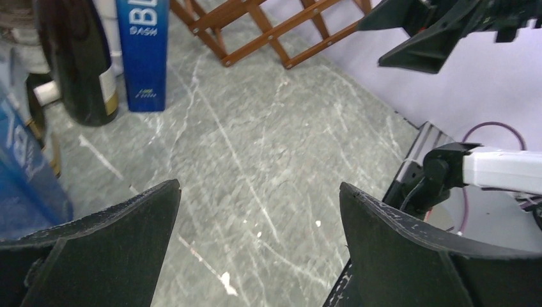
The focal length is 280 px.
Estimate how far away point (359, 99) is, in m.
0.703
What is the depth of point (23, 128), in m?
0.229
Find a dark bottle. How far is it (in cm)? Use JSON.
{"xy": [68, 23], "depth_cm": 29.9}
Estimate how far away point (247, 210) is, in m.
0.434
